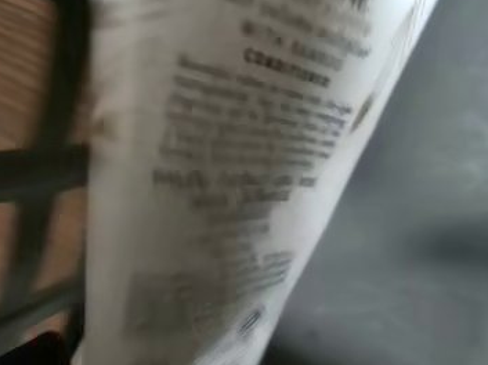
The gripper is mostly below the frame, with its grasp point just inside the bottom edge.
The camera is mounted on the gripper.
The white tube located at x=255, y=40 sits 0.065 meters from the gripper's fingertips.
